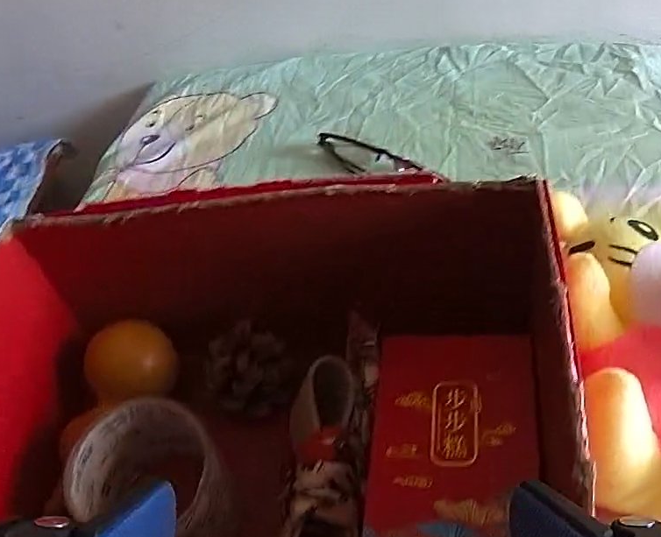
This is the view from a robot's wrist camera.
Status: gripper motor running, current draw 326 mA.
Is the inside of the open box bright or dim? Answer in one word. Dim.
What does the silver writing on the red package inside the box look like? The writing on the red package is gold, not silver, and it is in Chinese characters.
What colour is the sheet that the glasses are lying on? The sheet is pale green.
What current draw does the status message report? The reported current draw is 326 mA.
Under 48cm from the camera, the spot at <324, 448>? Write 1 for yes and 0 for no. 1
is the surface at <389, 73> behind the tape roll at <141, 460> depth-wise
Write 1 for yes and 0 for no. 1
